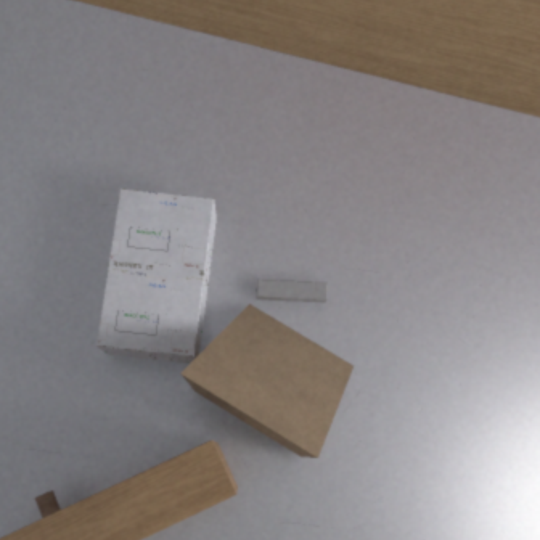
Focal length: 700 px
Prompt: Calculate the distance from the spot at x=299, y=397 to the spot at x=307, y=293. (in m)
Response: 0.12

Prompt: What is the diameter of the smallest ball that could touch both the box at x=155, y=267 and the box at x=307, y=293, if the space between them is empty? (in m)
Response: 0.04

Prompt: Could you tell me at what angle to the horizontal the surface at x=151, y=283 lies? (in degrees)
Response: 0

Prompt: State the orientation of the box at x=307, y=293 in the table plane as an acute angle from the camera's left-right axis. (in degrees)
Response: 2

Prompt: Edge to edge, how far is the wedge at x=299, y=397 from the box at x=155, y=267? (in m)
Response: 0.01

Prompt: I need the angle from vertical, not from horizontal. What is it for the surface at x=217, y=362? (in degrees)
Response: 33

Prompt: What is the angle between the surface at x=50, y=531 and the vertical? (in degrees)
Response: 90

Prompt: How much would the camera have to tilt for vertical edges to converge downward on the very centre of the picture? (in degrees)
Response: 15

